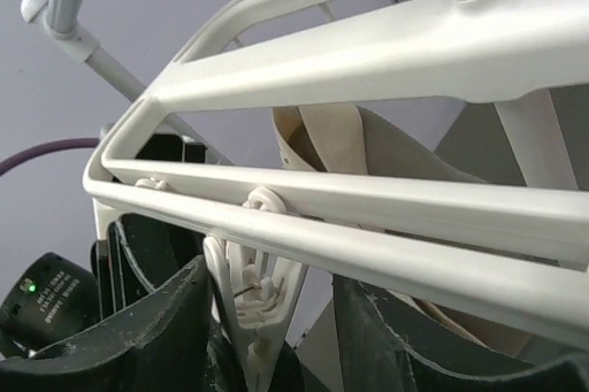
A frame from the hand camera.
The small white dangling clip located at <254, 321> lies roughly 2.1 cm from the fingertips.
